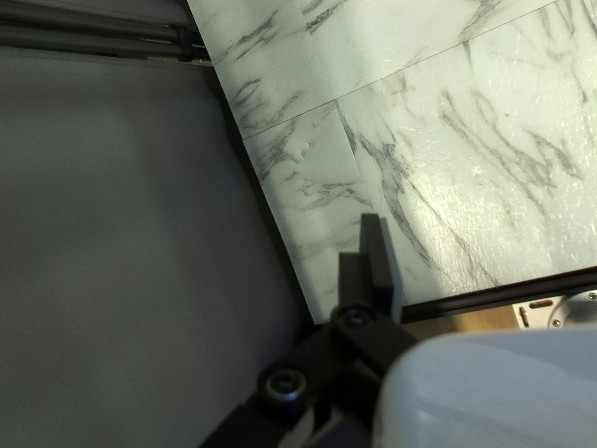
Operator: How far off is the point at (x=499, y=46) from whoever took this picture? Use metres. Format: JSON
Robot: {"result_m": 0.512}
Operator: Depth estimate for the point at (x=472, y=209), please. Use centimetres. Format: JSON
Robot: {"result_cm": 57.1}
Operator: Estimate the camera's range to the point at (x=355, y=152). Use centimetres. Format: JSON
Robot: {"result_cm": 61.6}
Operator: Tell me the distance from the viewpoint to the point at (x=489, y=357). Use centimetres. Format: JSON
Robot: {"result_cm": 7.1}
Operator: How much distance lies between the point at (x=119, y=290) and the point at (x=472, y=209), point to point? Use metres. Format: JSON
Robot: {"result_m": 0.430}
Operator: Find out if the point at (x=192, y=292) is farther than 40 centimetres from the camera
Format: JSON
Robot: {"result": true}
